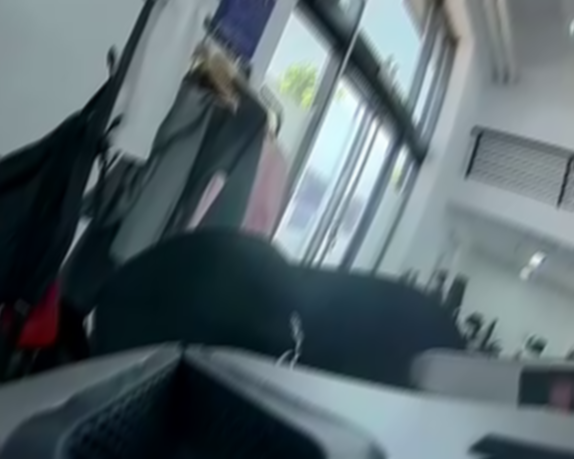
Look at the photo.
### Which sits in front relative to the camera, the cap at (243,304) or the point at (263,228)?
cap at (243,304)

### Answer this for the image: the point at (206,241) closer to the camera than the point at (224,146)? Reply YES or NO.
YES

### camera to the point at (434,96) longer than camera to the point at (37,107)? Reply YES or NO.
YES

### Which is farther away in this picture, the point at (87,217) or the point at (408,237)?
point at (408,237)

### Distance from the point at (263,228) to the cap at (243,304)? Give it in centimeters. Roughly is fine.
126

